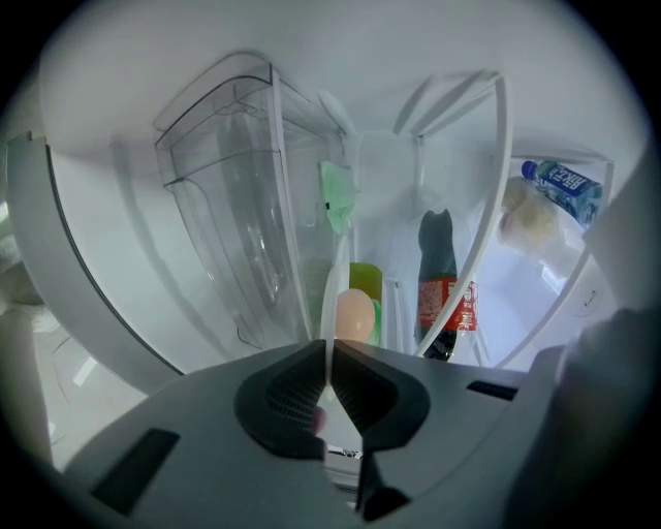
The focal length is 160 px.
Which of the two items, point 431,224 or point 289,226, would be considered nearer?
point 289,226

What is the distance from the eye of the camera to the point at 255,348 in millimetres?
282

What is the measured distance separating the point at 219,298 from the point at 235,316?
50 mm

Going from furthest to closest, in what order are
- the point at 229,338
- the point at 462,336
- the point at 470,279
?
the point at 229,338 > the point at 462,336 > the point at 470,279

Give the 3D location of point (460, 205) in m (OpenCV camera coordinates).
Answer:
(0.319, -0.147, 0.297)

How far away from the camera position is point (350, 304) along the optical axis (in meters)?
0.133

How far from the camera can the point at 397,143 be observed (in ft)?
0.872

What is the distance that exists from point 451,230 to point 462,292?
0.164 m

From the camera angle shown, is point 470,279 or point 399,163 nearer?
point 470,279

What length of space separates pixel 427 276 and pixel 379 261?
0.211 m

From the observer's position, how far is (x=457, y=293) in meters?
0.127

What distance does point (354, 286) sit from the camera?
32.4 cm

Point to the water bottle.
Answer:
(563, 186)

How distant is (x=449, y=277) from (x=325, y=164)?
248 millimetres

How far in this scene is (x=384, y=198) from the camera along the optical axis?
1.147ft

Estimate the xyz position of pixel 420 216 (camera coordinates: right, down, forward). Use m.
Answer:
(0.229, -0.122, 0.343)

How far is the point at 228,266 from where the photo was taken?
206 millimetres

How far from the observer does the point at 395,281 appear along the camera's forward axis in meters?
0.453
